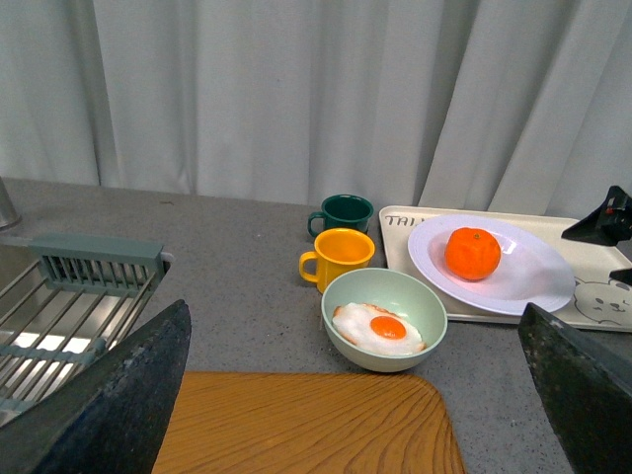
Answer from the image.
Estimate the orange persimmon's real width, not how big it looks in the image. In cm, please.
7 cm

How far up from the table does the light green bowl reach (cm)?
6 cm

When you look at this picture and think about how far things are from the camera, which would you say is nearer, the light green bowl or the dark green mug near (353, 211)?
the light green bowl

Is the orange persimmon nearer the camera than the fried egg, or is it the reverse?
the fried egg

